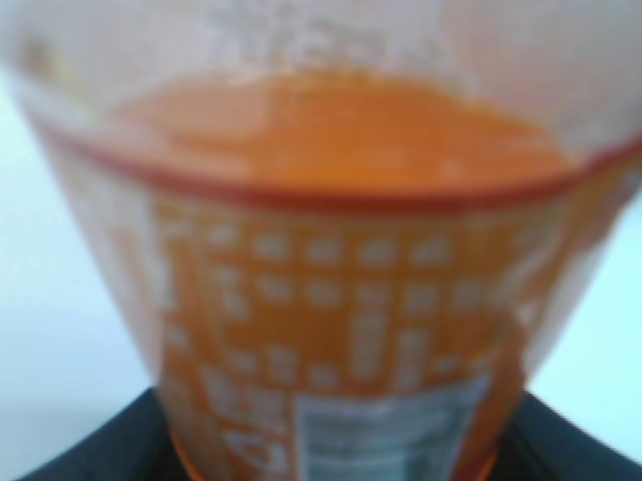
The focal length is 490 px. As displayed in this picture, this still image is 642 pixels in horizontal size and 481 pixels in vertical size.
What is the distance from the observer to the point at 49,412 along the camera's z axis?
0.174 meters

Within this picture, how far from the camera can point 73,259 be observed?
23.0 cm

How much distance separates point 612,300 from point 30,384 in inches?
8.94

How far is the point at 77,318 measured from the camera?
204mm

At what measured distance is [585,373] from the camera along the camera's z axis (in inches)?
7.04

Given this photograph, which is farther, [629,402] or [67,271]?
[67,271]

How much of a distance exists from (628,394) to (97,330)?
0.652 ft

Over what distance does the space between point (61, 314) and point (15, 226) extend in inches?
2.67

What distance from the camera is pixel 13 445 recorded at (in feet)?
0.544

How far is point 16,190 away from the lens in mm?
261

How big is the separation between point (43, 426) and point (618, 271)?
23.2 cm

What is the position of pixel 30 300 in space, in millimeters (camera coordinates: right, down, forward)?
(-123, 32, 212)

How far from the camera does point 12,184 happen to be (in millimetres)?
264

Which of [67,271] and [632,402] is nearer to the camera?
[632,402]

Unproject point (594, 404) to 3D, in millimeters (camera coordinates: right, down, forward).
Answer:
(94, 62, 170)

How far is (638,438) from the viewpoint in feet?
0.529

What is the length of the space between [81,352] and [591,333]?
196 mm

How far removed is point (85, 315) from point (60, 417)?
4.5 centimetres

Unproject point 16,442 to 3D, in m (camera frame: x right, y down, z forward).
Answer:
(-0.102, 0.073, 0.167)

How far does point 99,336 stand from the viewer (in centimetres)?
19.7
